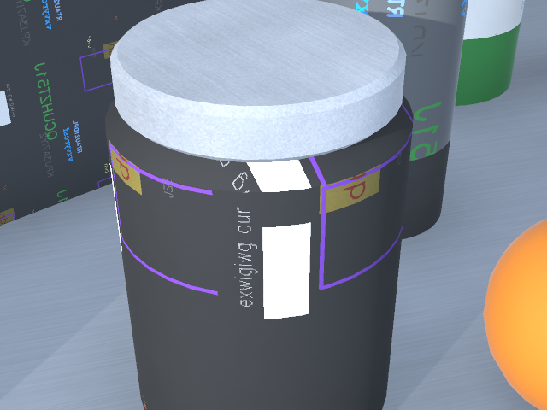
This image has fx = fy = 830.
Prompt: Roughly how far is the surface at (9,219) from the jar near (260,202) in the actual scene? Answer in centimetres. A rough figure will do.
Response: About 21 centimeters apart.

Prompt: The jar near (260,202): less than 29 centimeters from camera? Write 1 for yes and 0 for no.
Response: 1

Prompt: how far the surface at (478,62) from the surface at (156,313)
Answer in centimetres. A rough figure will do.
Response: Approximately 29 centimeters.

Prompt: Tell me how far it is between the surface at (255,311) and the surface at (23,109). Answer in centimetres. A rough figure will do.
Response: My estimate is 19 centimeters.

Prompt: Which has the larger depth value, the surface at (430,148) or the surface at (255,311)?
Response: The farther one is the surface at (430,148).

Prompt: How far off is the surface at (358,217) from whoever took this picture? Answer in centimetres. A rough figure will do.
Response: Estimated at 21 centimeters.

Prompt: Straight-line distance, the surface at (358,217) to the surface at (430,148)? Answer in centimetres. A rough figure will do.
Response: Around 14 centimeters, point to point.

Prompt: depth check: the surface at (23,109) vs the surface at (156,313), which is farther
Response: The surface at (23,109) is further.

